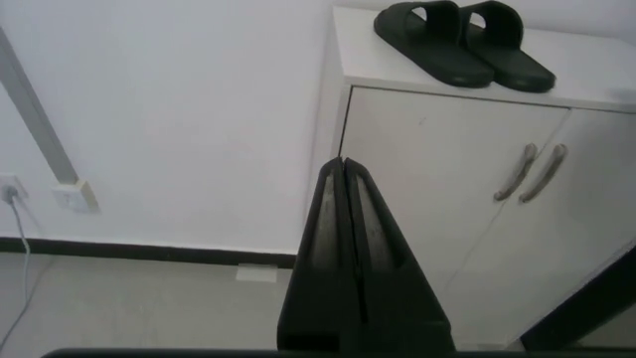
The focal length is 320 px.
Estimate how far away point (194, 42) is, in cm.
51.6
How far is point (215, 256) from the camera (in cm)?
85.4
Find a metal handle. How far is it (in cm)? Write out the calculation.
Pixel: (504, 193)
Edge pixels: (500, 200), (535, 146)
Size in pixels = √((535 - 500)² + (200 - 146)²) = 64 px
Physical size ≈ 7.6 cm
Depth = focal length × physical size / size in pixels = 320 × 7.6 / 64 = 38.0 cm
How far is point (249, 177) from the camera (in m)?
0.692
